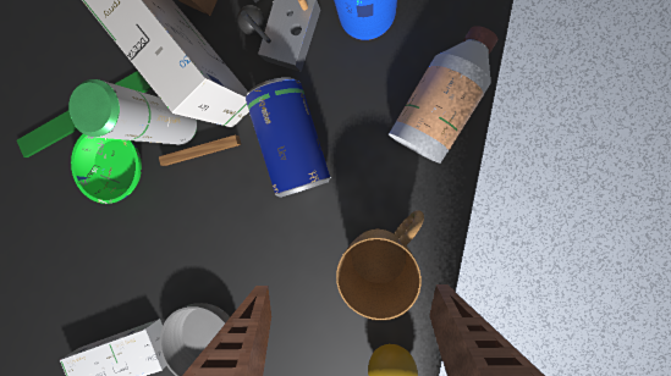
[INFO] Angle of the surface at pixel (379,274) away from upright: 90°
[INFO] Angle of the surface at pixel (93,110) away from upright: 90°
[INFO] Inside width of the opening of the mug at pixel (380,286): 3 inches
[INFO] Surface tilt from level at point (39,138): 0°
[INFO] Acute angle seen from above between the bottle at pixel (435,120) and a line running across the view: 60°
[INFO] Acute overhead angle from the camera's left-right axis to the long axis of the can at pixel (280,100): 72°
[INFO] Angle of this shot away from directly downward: 9°
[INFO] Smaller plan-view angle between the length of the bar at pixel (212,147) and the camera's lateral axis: 14°
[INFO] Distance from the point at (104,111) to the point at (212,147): 5 inches
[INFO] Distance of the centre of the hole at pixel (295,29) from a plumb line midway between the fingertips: 9 inches
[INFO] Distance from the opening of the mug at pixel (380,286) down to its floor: 3 inches
